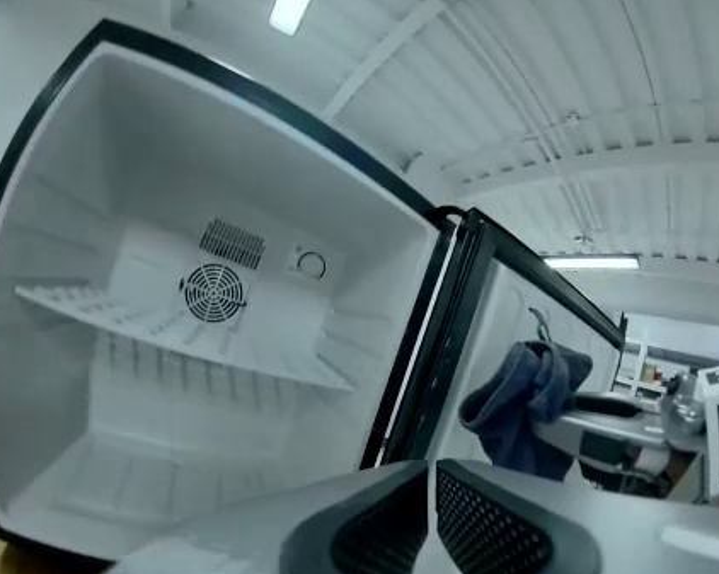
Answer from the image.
[request] Please compute the straight-line distance between the spot at <655, 307> and the spot at <517, 300>. I need it in cm.
[reply] 358.3
[request] checking depth order, the spot at <542, 160> or the cloth at pixel <527, 401> nearer the camera?
[reply] cloth at pixel <527, 401>
[request] Determine the distance from the cloth at pixel <527, 401> to the spot at <341, 472>. I need it in cm.
[reply] 21.6
[request] So how far away from us is the spot at <207, 396> in this picture in cm?
[reply] 36.3
